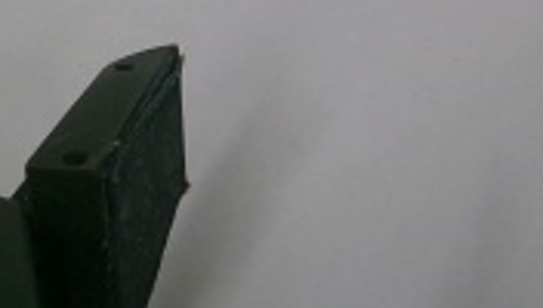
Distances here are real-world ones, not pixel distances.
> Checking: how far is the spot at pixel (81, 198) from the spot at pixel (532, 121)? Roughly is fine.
approx 14 cm
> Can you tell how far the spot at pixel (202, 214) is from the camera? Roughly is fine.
Approximately 15 cm.
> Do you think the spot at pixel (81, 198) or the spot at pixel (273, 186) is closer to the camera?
Pretty sure it's the spot at pixel (81, 198).
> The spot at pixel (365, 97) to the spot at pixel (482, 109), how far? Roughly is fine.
Estimated: 3 cm.
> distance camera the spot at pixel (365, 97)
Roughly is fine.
It's about 17 cm away.
